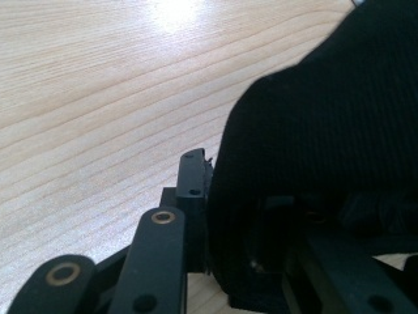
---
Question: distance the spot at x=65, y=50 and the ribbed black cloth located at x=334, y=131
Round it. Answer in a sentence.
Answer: I get 16 cm.

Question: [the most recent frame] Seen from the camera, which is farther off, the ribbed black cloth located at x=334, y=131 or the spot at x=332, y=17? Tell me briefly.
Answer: the spot at x=332, y=17

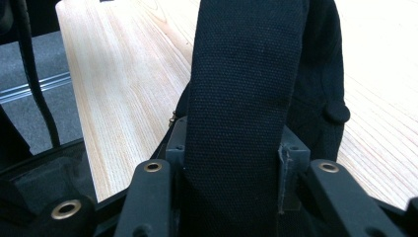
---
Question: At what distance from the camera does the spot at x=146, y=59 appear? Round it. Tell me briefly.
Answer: 24 cm from the camera.

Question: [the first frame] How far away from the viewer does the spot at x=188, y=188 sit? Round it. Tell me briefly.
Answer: About 9 cm.

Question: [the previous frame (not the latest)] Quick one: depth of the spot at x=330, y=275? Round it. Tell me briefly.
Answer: 6 cm from the camera.

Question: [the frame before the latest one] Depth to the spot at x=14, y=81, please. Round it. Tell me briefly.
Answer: Close to 15 cm.

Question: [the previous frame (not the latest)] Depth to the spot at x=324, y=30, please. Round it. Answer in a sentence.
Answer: The camera is 22 cm from the spot at x=324, y=30.

